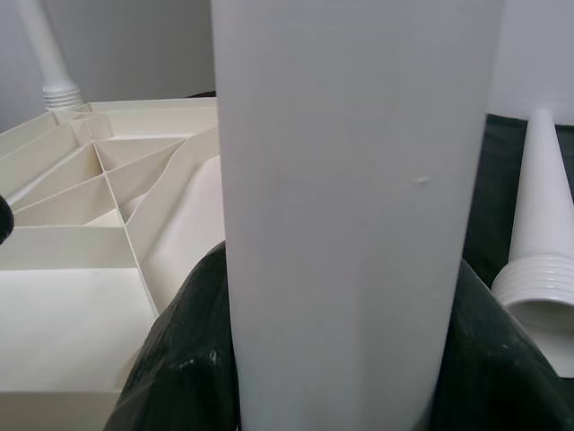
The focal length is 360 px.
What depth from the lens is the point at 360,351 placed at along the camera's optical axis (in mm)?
56

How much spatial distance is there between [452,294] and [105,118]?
0.432 metres

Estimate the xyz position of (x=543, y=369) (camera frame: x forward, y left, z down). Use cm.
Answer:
(5.3, -3.8, 2.3)

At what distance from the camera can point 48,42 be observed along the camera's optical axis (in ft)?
1.706

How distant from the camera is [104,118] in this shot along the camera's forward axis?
405 mm

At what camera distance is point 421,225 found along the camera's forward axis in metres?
0.054

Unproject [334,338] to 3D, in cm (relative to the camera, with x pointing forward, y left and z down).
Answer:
(5.6, -0.7, 2.0)

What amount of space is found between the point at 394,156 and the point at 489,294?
1.22 inches

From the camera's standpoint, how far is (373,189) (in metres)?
0.053

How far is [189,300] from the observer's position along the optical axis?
0.063 meters

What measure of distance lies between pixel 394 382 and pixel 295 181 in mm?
36

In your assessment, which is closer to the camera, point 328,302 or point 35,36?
point 328,302

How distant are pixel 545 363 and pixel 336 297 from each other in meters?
0.033

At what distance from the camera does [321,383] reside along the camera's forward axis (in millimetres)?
58

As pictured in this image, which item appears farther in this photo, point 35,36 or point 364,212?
point 35,36

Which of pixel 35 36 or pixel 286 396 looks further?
pixel 35 36

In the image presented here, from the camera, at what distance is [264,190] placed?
0.178ft

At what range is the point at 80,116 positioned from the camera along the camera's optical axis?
1.364 feet

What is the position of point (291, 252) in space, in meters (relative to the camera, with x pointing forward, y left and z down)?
(0.054, -0.001, 0.006)

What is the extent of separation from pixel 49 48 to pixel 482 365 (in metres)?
0.651
